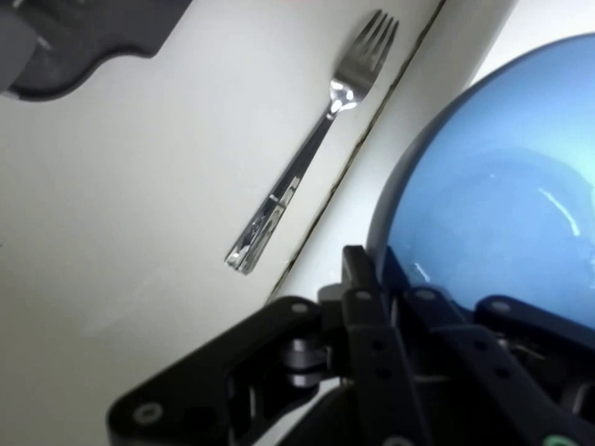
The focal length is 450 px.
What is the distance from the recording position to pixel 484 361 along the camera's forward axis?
0.307ft

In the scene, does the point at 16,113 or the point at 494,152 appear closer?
the point at 494,152

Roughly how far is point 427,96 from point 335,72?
6.7cm

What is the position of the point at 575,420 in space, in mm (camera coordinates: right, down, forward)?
(46, 33, 76)

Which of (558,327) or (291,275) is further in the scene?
(291,275)

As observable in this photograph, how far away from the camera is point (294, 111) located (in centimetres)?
31.2

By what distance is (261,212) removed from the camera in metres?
0.312

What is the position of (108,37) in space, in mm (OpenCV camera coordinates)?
(-114, -112, 272)

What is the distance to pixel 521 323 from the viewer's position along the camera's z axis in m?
0.115

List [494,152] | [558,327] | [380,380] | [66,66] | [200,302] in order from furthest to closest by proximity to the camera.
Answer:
[200,302], [66,66], [494,152], [558,327], [380,380]

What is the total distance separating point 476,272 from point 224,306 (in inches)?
7.02

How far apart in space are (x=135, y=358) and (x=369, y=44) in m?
0.266

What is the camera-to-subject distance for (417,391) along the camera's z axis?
0.091 meters

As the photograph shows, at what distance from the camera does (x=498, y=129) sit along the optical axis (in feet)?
0.558

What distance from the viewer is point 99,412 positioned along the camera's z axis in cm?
30.3

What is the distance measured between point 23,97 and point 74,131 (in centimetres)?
4.4

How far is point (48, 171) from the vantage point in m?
0.297
